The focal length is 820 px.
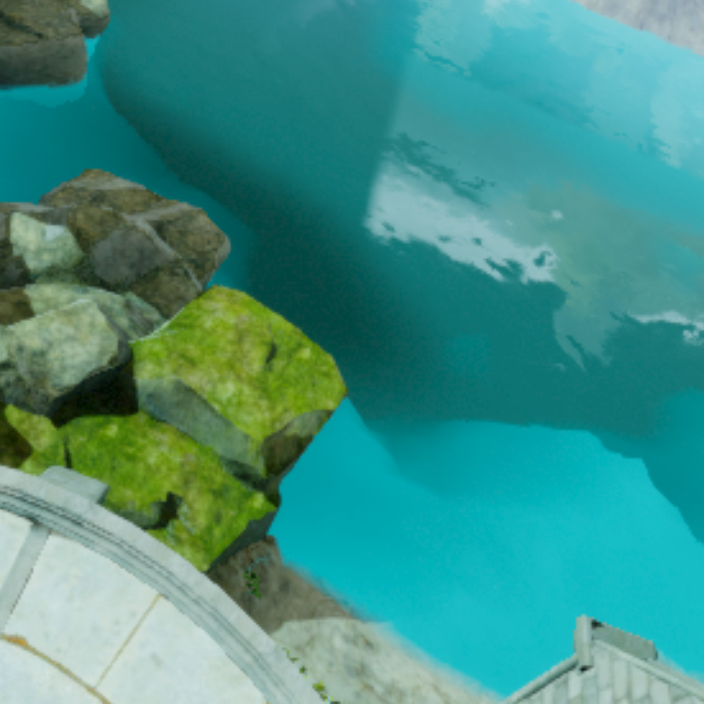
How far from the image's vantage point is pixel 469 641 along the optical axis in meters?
18.0

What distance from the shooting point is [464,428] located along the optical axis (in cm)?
2469

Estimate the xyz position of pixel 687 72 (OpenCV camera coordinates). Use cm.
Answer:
(1703, -1438, 4085)

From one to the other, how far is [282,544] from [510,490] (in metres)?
7.28

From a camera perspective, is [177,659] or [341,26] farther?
[341,26]

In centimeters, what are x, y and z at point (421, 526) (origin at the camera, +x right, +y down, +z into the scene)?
(151, 377, 2016)

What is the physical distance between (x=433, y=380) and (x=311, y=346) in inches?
464

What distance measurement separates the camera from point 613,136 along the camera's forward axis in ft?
126

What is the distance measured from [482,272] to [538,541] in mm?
17908

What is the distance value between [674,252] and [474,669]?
24260mm

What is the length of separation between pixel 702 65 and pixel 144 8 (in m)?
28.4

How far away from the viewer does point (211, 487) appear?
14658 millimetres

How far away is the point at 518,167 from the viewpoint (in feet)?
125

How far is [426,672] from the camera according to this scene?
661 inches

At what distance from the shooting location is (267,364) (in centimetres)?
1585

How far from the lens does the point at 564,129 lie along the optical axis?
127ft

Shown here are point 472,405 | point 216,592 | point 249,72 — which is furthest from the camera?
point 249,72

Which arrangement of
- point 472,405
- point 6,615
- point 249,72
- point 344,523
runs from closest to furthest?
1. point 6,615
2. point 344,523
3. point 472,405
4. point 249,72

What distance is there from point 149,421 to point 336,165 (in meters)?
24.8

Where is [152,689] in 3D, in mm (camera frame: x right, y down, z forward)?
(-2276, 3641, 9958)

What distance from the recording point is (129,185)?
20.6 m

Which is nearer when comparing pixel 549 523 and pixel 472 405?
pixel 549 523

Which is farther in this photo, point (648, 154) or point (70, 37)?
point (648, 154)
